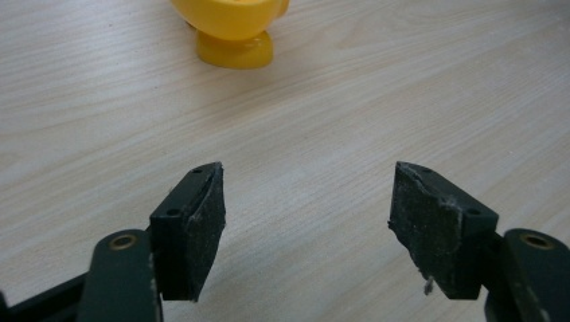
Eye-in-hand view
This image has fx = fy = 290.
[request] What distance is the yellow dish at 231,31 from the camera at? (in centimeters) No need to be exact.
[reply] 15cm.
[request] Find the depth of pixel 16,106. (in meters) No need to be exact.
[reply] 0.15m.
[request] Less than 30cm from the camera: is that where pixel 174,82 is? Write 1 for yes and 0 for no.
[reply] 1
